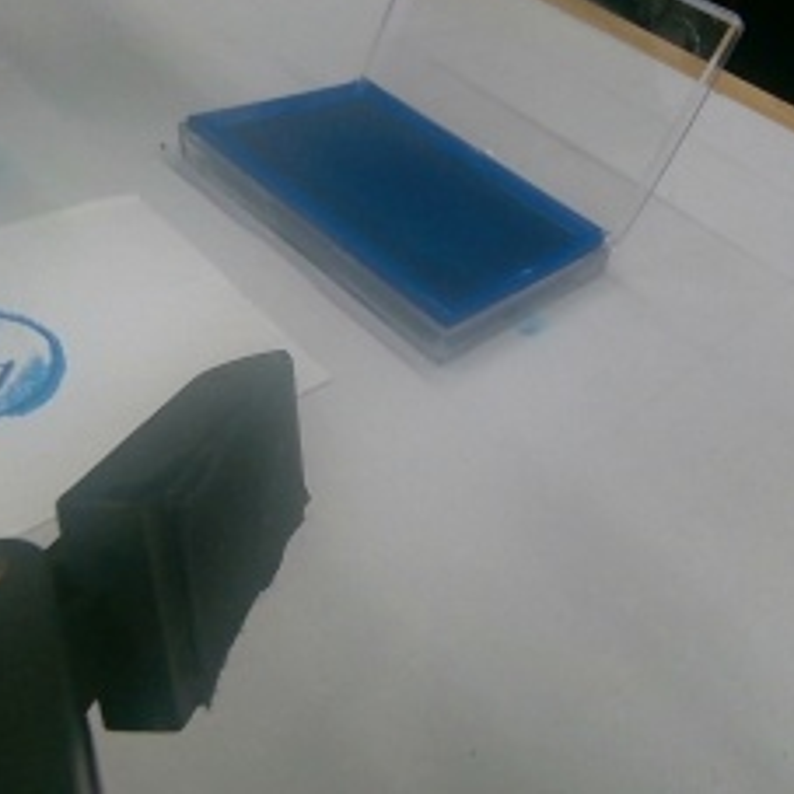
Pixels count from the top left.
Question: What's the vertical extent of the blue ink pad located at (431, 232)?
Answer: 0.015 m

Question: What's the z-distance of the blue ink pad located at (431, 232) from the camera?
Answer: 0.252 m

